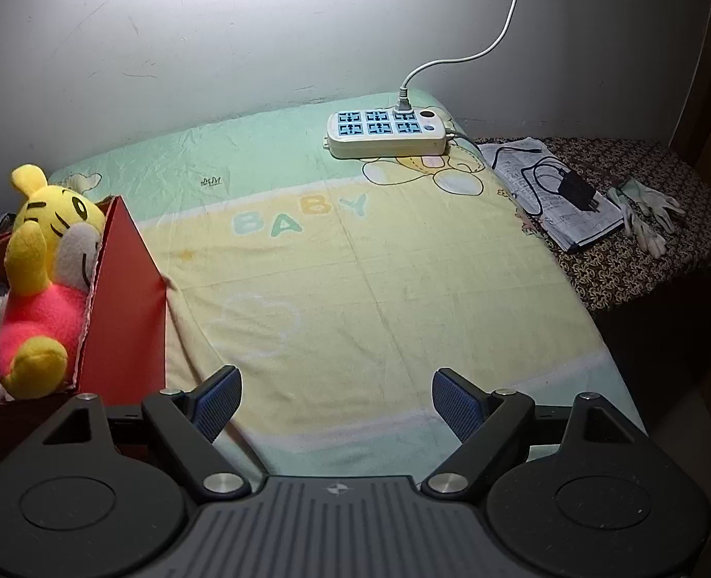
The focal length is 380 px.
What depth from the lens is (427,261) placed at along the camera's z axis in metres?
0.400

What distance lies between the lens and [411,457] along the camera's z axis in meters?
0.274

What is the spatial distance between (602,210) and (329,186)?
1.736 ft

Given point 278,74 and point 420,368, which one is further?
point 278,74

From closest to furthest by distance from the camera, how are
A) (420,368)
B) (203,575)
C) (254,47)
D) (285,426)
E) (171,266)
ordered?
(203,575) → (285,426) → (420,368) → (171,266) → (254,47)

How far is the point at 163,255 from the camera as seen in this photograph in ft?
1.368

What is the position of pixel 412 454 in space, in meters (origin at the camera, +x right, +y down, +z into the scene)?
(0.045, 0.128, 0.276)

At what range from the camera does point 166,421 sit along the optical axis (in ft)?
0.245

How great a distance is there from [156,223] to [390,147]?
1.097 ft

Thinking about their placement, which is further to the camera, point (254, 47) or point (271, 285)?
point (254, 47)

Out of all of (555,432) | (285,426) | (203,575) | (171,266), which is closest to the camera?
(203,575)

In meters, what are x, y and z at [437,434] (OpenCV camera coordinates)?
(0.066, 0.115, 0.286)

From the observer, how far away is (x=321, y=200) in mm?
464

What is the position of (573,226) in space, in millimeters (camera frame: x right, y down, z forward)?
(383, -107, 588)

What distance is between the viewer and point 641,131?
837 millimetres

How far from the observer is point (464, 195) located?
1.529ft

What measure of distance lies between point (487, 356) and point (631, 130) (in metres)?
0.993

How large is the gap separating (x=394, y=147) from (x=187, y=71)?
38.6 cm

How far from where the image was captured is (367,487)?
0.058 m

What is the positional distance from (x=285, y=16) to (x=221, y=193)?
32.8 centimetres

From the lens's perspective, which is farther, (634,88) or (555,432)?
(634,88)

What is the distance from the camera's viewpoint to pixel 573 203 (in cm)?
62.8

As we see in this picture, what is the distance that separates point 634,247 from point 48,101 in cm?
112.9
